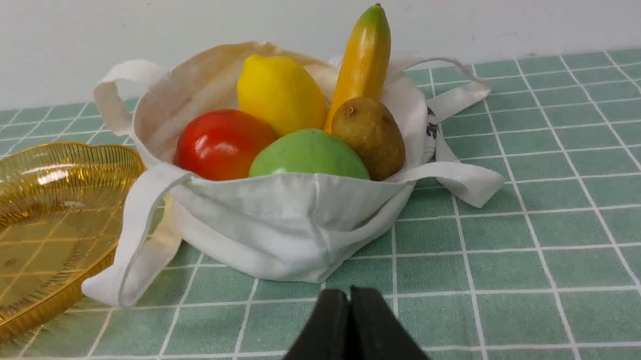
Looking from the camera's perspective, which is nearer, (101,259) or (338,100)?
(101,259)

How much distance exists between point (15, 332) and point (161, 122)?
0.16 m

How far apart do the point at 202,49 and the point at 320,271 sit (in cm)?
40.6

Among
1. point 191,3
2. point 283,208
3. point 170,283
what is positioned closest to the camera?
point 283,208

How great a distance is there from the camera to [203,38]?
623 mm

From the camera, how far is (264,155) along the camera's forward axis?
0.33 m

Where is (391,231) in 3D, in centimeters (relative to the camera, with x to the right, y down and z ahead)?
(5.1, 3.7, 37.0)

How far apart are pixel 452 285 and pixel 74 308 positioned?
25.0 cm

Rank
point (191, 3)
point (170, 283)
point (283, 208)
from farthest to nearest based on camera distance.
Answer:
point (191, 3)
point (170, 283)
point (283, 208)

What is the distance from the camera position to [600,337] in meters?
0.28

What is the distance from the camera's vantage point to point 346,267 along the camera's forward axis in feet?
1.13

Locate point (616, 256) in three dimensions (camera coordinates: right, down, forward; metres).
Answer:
(0.188, 0.049, 0.326)

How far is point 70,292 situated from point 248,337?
113 millimetres

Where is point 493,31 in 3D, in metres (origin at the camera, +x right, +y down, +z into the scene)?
(0.195, -0.168, 0.587)

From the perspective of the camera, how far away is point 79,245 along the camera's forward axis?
414 mm

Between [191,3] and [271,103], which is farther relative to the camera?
[191,3]

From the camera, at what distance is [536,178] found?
1.322 feet

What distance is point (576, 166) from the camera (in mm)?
410

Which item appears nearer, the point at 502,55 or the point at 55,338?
the point at 55,338

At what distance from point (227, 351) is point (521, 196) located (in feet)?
0.79

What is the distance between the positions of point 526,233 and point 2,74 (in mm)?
658

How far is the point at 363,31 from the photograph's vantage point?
1.342 ft

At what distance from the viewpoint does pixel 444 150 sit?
0.44 m
